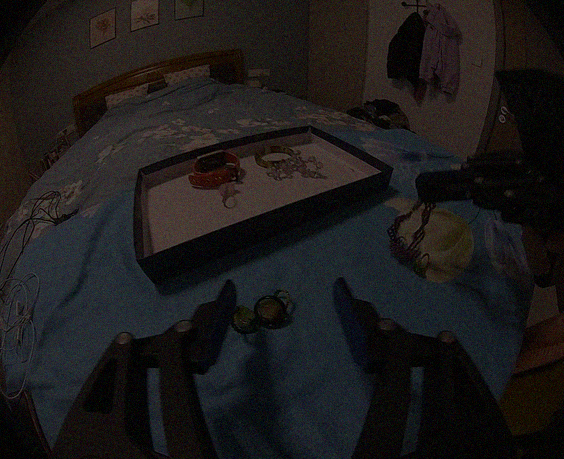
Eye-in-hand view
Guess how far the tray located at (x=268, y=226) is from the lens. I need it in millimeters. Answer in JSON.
{"estimate_mm": 189}
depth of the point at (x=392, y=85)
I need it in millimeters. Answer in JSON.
{"estimate_mm": 1365}
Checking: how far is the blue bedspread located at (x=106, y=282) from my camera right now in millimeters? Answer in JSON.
{"estimate_mm": 149}
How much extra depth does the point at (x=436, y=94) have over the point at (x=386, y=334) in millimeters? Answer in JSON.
{"estimate_mm": 997}
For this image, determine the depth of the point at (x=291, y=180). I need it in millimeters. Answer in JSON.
{"estimate_mm": 273}
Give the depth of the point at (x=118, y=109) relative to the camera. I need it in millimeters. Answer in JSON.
{"estimate_mm": 1186}
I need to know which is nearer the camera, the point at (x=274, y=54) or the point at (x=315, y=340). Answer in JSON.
{"estimate": "point at (x=315, y=340)"}
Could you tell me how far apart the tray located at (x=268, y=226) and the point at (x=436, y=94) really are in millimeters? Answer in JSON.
{"estimate_mm": 1727}
